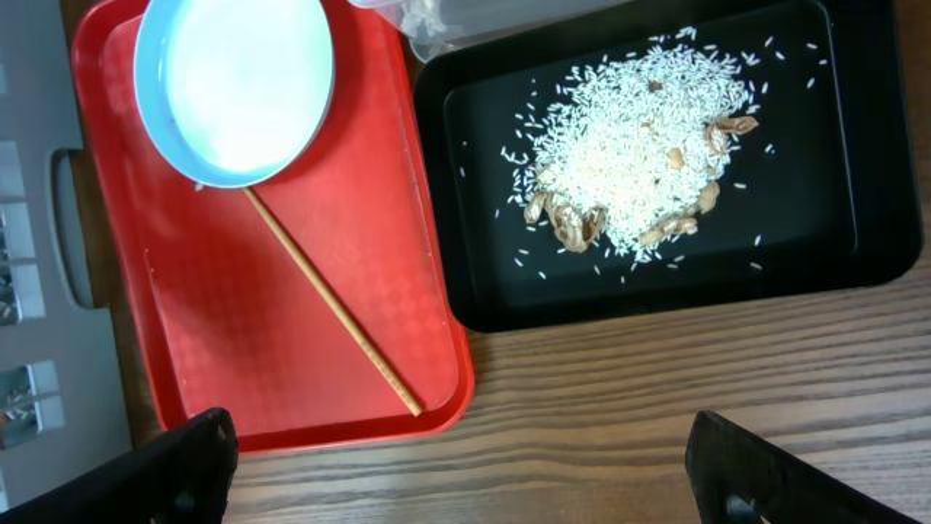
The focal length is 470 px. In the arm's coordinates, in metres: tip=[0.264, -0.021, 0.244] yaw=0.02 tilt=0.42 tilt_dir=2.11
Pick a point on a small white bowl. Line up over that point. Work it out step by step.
Small white bowl: at (234, 73)
Where the gripper would land: (539, 286)
Gap right in the picture ~ -0.250 m
Gap up in the picture ~ 0.169 m
Picture right, in the arm's axes = (cos(yaw), sin(yaw)) = (cos(0.02), sin(0.02)) = (1.000, 0.020)
Picture up, in the arm's axes = (-sin(yaw), cos(yaw)) = (-0.020, 1.000)
Move = gap right * picture right + gap up * picture up = -0.250 * (1.000, 0.020) + 0.169 * (-0.020, 1.000) = (-0.253, 0.164) m
Goal = tip + move = (0.264, -0.021) + (-0.253, 0.164) = (0.011, 0.143) m
Length of the move = sqrt((-0.253)**2 + 0.164**2) = 0.302 m
Lined up to begin with (within 0.02 m)? 0.302 >= 0.02, so no
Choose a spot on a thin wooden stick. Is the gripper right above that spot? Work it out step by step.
Thin wooden stick: at (293, 249)
Where the gripper would land: (539, 286)
Gap right in the picture ~ -0.201 m
Gap up in the picture ~ 0.024 m
Picture right, in the arm's axes = (cos(yaw), sin(yaw)) = (cos(0.02), sin(0.02)) = (1.000, 0.020)
Picture up, in the arm's axes = (-sin(yaw), cos(yaw)) = (-0.020, 1.000)
Move = gap right * picture right + gap up * picture up = -0.201 * (1.000, 0.020) + 0.024 * (-0.020, 1.000) = (-0.201, 0.020) m
Goal = tip + move = (0.264, -0.021) + (-0.201, 0.020) = (0.063, -0.001) m
Length of the move = sqrt((-0.201)**2 + 0.020**2) = 0.202 m
Lined up (within 0.02 m)? 0.202 >= 0.02, so no
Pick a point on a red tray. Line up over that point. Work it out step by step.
Red tray: at (250, 350)
Where the gripper would land: (539, 286)
Gap right in the picture ~ -0.247 m
Gap up in the picture ~ -0.064 m
Picture right, in the arm's axes = (cos(yaw), sin(yaw)) = (cos(0.02), sin(0.02)) = (1.000, 0.020)
Picture up, in the arm's axes = (-sin(yaw), cos(yaw)) = (-0.020, 1.000)
Move = gap right * picture right + gap up * picture up = -0.247 * (1.000, 0.020) + (-0.064) * (-0.020, 1.000) = (-0.246, -0.069) m
Goal = tip + move = (0.264, -0.021) + (-0.246, -0.069) = (0.018, -0.090) m
Length of the move = sqrt((-0.246)**2 + (-0.069)**2) = 0.255 m
Lined up to begin with (within 0.02 m)? 0.255 >= 0.02, so no
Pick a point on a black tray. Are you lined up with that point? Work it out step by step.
Black tray: at (829, 198)
Where the gripper would land: (539, 286)
Gap right in the picture ~ 0.179 m
Gap up in the picture ~ 0.062 m
Picture right, in the arm's axes = (cos(yaw), sin(yaw)) = (cos(0.02), sin(0.02)) = (1.000, 0.020)
Picture up, in the arm's axes = (-sin(yaw), cos(yaw)) = (-0.020, 1.000)
Move = gap right * picture right + gap up * picture up = 0.179 * (1.000, 0.020) + 0.062 * (-0.020, 1.000) = (0.178, 0.066) m
Goal = tip + move = (0.264, -0.021) + (0.178, 0.066) = (0.442, 0.045) m
Length of the move = sqrt(0.178**2 + 0.066**2) = 0.190 m
Lined up (within 0.02 m)? 0.190 >= 0.02, so no
